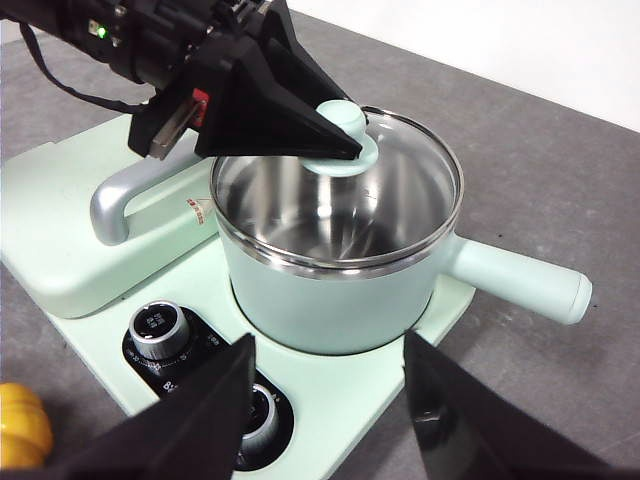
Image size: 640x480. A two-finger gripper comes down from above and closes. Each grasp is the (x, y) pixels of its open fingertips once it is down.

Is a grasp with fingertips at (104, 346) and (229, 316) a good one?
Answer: No

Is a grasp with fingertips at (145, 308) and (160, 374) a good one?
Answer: Yes

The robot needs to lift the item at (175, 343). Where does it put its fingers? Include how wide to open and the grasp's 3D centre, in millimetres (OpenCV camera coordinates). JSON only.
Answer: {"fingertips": [[120, 356], [203, 317]], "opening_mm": 55, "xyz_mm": [-107, 64, 294]}

